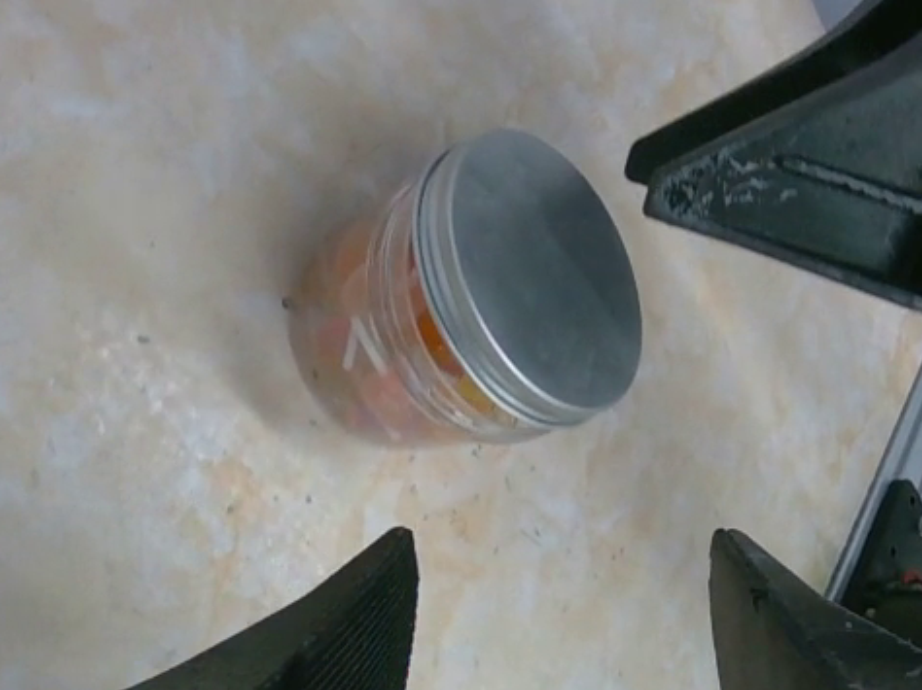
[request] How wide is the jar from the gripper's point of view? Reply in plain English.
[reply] In reality, the jar is 104 millimetres wide.
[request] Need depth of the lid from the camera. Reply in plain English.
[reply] Along the camera's viewing axis, the lid is 224 millimetres out.
